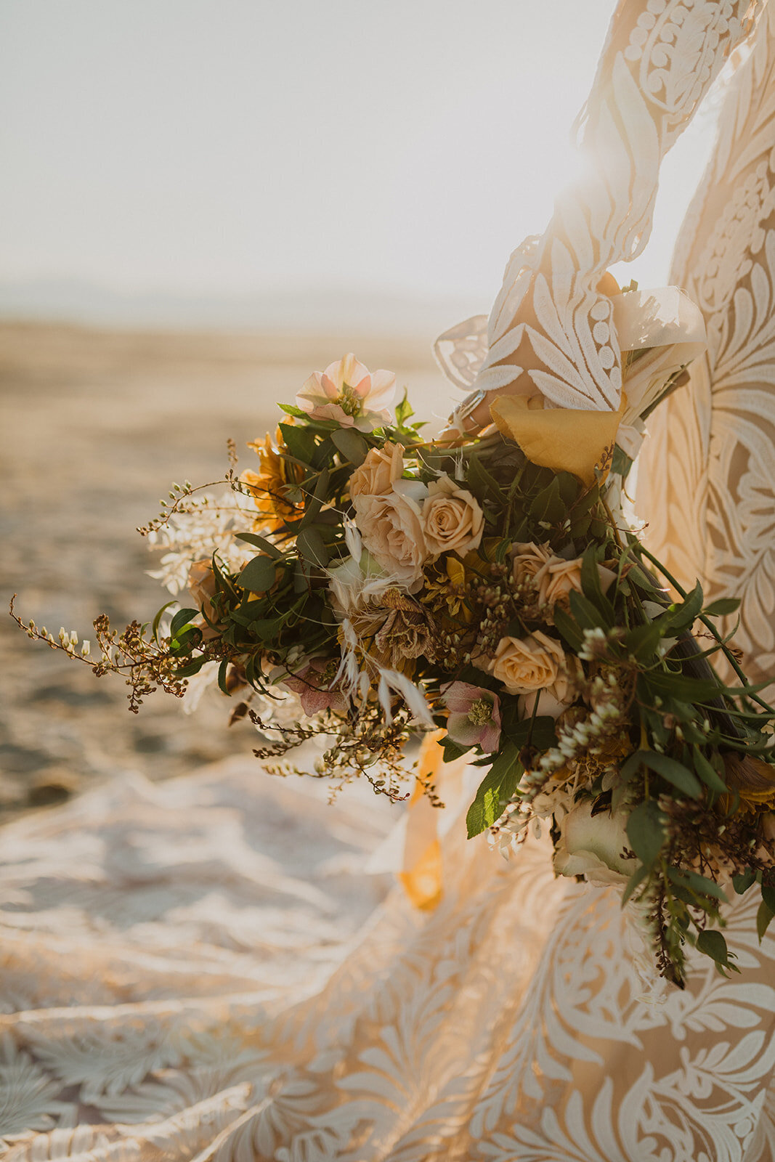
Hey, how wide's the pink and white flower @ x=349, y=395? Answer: 0.066m
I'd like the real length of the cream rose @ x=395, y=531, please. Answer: 0.061m
